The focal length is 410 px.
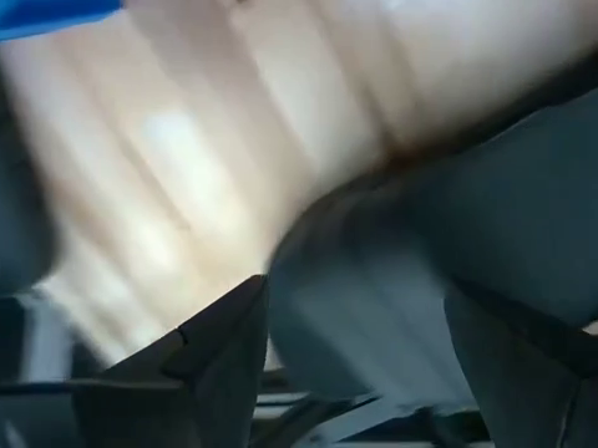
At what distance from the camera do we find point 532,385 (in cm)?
6.8

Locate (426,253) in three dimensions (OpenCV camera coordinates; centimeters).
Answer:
(3.8, 0.9, 11.8)

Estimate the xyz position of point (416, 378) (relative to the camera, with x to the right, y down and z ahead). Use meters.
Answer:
(0.046, 0.060, 0.155)

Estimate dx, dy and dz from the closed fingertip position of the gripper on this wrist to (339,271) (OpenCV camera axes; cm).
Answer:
(-0.4, -0.1, 3.1)

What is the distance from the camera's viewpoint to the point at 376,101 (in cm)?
15.8

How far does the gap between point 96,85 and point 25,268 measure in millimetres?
141

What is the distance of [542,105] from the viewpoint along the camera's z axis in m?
0.14

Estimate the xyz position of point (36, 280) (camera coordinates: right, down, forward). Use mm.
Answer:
(-174, 38, 282)

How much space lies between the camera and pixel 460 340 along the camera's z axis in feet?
0.31

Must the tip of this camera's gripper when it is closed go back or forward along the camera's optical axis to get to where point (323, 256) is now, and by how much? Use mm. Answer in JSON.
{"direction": "forward", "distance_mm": 36}

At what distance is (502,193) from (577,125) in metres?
0.03

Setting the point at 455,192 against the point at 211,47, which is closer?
the point at 455,192

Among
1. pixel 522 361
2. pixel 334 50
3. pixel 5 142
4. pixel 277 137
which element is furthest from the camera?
pixel 5 142

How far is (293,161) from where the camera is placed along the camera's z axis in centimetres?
18.9

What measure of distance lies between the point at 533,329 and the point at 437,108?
10.2 cm

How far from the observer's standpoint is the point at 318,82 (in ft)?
0.53

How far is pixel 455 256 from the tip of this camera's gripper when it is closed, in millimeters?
35

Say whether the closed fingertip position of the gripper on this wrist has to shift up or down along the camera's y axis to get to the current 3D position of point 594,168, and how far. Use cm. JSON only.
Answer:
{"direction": "up", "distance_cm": 3.4}

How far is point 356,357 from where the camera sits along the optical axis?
0.17m

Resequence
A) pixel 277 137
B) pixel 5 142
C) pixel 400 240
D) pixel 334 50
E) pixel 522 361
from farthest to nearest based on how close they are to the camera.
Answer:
1. pixel 5 142
2. pixel 277 137
3. pixel 334 50
4. pixel 400 240
5. pixel 522 361

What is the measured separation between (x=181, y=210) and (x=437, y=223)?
15.7 centimetres

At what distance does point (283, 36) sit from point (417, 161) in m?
0.07

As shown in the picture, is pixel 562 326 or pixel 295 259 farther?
pixel 295 259

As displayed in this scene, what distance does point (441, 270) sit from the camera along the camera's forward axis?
120mm

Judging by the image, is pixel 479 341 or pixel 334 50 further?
pixel 334 50

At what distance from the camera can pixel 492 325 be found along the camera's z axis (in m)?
0.08

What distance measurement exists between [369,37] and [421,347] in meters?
0.11
